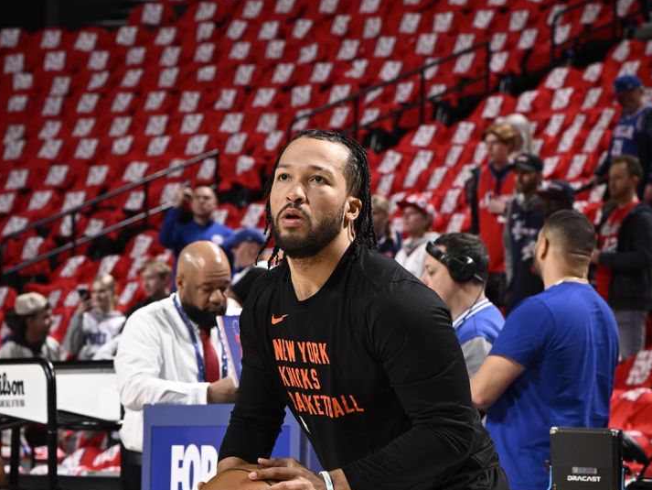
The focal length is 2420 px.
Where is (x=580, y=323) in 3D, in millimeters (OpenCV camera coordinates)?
(886, 274, 8423)

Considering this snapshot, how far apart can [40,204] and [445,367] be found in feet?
84.3

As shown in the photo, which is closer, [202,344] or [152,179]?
[202,344]

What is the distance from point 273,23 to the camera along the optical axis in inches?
1357

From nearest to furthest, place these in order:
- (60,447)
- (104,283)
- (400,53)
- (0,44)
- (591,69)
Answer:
(60,447), (104,283), (591,69), (400,53), (0,44)

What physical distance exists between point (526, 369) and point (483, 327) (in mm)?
1049

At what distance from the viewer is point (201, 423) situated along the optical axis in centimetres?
829

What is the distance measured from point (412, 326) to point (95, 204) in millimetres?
25567

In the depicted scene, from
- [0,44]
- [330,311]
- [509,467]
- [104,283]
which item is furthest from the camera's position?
[0,44]

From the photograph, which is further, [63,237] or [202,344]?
[63,237]

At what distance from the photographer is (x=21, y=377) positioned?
11007 millimetres

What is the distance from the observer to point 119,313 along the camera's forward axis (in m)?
20.9

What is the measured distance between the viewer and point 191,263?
32.0 ft

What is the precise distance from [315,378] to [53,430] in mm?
5156

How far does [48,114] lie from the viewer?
3463cm

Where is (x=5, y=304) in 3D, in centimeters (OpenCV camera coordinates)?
(-357, 66, 2688)

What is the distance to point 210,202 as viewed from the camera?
1870cm

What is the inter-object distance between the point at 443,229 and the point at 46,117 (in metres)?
14.2

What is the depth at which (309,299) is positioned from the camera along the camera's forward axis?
18.7 ft

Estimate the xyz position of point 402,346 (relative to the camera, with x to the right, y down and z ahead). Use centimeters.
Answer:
(17, 22, 530)

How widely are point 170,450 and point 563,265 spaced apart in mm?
1598

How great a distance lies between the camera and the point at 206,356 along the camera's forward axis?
9.98m

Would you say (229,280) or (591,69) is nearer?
(229,280)
